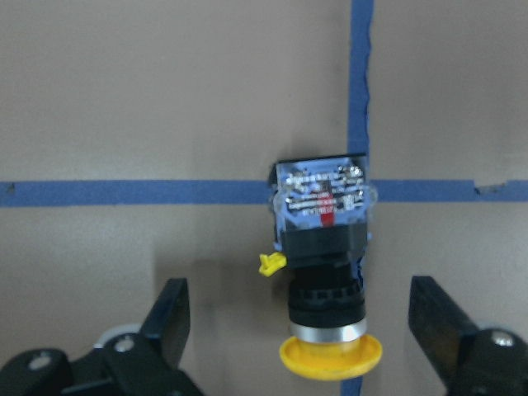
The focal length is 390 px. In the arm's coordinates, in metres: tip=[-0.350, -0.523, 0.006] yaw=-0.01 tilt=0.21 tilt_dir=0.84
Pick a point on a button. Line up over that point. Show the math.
Button: pixel (326, 264)
Where the gripper would land: (298, 290)
Error right in the picture ≈ 0.007 m
Error up in the picture ≈ 0.015 m
Picture right, in the arm's axes = (cos(yaw), sin(yaw)) = (cos(-0.01), sin(-0.01)) = (1.000, -0.010)
Picture up, in the arm's axes = (-sin(yaw), cos(yaw)) = (0.010, 1.000)
Move = error right · picture right + error up · picture up = 0.007 · (1.000, -0.010) + 0.015 · (0.010, 1.000) = (0.007, 0.015) m
Goal = tip + move = (-0.350, -0.523) + (0.007, 0.015) = (-0.343, -0.508) m
Distance to move = √(0.007² + 0.015²) = 0.017 m
Lined up already (within 0.02 m)? 0.017 < 0.02, so yes
